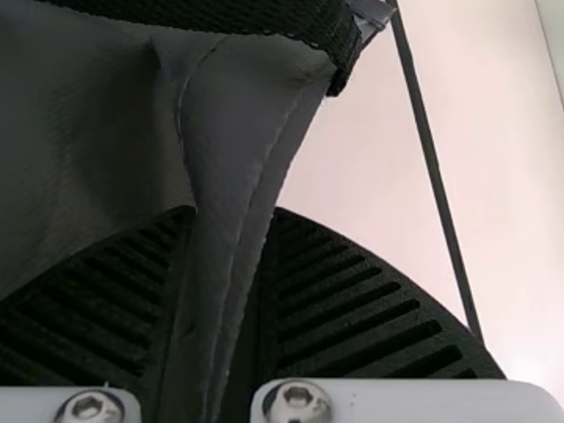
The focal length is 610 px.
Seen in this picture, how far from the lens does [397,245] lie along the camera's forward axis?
503 millimetres

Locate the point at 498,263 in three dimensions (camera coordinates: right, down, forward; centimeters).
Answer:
(20.9, 5.0, 59.7)

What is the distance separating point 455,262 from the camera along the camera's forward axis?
1.810ft

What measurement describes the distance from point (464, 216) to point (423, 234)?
0.218ft

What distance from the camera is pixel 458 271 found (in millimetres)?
553

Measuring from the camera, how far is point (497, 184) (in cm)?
61.8

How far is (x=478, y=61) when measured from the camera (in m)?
0.635

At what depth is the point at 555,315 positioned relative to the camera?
25.67 inches

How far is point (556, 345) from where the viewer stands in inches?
25.35

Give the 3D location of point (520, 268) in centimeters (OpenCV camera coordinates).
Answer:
(24.0, 5.7, 62.1)

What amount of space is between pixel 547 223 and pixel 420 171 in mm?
220

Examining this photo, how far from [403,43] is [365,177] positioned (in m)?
0.149

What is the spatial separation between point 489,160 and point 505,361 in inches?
7.63

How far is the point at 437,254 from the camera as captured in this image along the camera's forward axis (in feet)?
1.762

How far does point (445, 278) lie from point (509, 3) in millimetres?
363

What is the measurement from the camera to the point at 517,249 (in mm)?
622

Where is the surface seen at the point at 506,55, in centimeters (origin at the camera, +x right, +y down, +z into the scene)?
(25.1, -17.4, 67.5)

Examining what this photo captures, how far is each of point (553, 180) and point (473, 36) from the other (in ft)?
0.641
